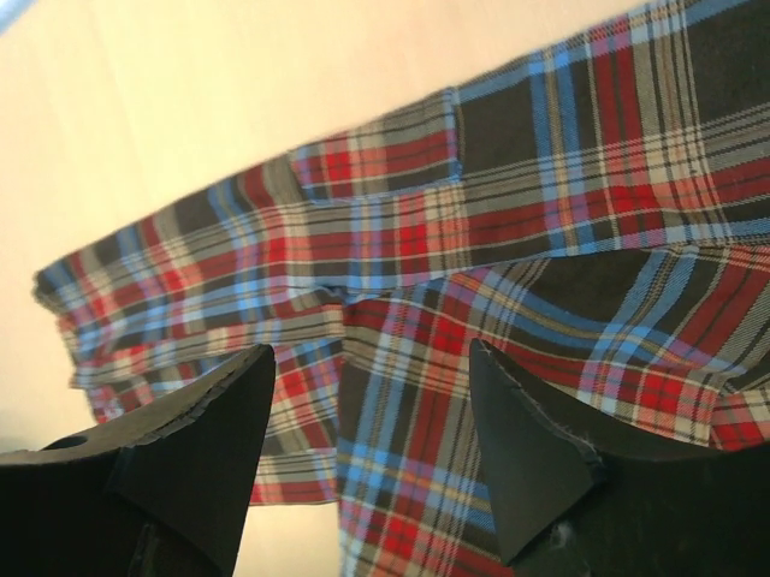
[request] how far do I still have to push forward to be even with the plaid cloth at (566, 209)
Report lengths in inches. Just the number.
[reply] 4.2
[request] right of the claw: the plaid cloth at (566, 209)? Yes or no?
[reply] Yes
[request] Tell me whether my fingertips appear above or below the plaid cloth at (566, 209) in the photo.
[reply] Below
